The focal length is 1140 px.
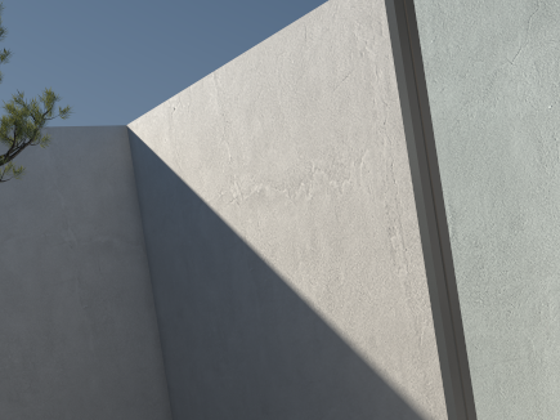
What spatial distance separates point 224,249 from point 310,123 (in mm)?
1212

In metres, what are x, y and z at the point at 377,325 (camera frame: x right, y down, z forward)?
(0.52, 0.61, 6.05)

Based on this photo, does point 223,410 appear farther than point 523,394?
Yes

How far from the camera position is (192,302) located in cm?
767

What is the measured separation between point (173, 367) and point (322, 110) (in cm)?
248

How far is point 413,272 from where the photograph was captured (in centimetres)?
580

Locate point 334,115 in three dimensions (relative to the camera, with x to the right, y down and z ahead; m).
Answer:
(0.29, -0.50, 6.29)

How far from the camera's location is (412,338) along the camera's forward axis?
229 inches

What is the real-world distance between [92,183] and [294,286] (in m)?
2.06

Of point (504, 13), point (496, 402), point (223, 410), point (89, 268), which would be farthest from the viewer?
point (89, 268)

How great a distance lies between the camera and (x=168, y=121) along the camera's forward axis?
780 centimetres

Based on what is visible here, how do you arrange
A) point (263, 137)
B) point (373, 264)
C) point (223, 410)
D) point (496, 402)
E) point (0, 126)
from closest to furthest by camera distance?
point (496, 402), point (0, 126), point (373, 264), point (263, 137), point (223, 410)

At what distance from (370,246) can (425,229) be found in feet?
14.0

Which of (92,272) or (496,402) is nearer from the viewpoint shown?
(496,402)

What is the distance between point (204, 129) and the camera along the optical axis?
24.3 ft

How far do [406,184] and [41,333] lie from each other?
302 centimetres

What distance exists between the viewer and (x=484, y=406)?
1.84 meters

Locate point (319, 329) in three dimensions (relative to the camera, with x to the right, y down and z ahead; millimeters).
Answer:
(228, 675, 6481)

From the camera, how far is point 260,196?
692 centimetres

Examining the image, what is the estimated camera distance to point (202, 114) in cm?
742

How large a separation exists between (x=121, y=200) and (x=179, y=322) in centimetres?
99

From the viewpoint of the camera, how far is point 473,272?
1.88m

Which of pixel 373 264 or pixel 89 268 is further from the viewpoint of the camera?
pixel 89 268
